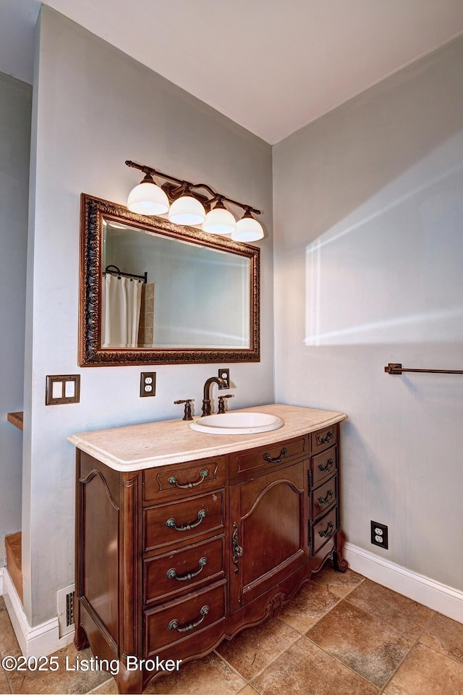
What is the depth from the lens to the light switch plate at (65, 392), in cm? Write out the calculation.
Opposite edges: (45, 390), (80, 390)
Actual span across the view ≈ 14.2 cm
Apparent span = 80 - 45 = 35 px
Focal length ≈ 360 px
Depth = focal length * actual span / apparent span = 360 * 14.2 / 35 = 146.1 cm
